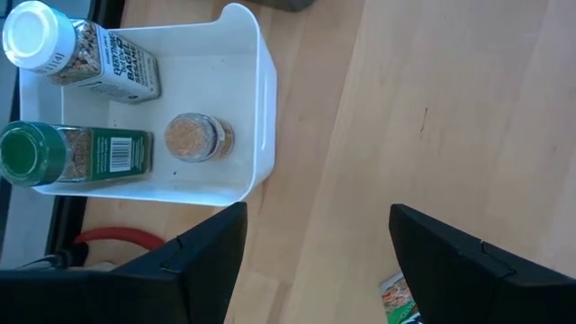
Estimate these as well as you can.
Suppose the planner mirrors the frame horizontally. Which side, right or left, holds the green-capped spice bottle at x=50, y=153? right
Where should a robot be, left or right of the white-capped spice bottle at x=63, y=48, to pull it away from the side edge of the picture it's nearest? right
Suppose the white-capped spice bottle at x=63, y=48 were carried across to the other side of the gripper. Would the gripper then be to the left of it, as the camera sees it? yes
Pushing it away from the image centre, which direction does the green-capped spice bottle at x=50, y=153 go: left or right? left
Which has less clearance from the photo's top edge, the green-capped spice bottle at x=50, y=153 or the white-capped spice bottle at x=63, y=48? the white-capped spice bottle
